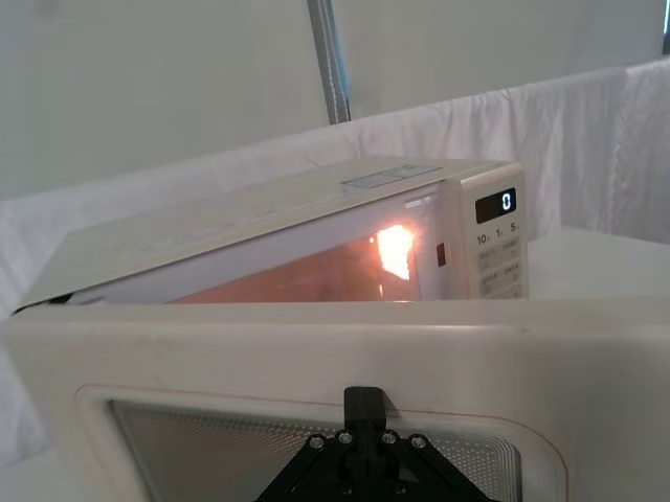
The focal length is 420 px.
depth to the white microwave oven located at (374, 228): 33.9 cm
